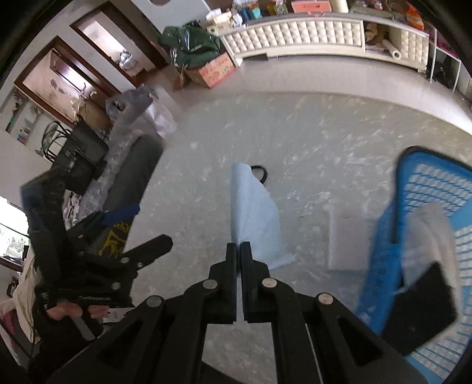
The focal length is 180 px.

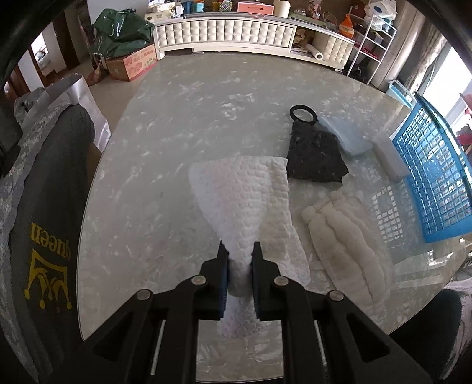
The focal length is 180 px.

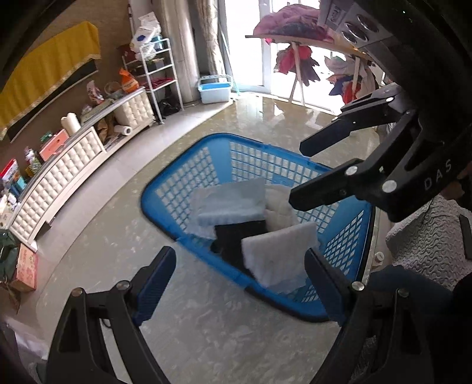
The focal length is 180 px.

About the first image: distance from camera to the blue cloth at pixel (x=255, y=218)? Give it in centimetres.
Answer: About 13.8 centimetres.
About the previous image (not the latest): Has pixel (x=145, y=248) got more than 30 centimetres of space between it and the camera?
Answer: No
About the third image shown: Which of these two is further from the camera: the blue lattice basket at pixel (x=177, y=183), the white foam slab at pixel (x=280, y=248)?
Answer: I think the blue lattice basket.
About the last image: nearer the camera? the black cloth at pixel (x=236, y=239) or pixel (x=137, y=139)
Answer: That's the black cloth at pixel (x=236, y=239).
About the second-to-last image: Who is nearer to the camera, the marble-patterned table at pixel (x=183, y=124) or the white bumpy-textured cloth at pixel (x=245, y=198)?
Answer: The white bumpy-textured cloth is in front.
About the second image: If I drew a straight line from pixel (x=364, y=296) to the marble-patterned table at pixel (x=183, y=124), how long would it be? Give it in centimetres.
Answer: It comes to 30.6 centimetres.
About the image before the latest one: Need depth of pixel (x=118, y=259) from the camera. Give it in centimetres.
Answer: 14.8 centimetres or so.
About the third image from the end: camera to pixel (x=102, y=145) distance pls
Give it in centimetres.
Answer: Pixel (x=102, y=145) sits about 68.5 centimetres away.
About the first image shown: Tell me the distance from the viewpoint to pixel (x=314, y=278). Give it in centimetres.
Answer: Maybe 19.7 centimetres.
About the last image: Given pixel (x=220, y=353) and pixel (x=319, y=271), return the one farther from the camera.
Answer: Pixel (x=220, y=353), by depth.
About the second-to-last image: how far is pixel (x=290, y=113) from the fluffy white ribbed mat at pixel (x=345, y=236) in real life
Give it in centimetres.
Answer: About 18.9 centimetres apart.
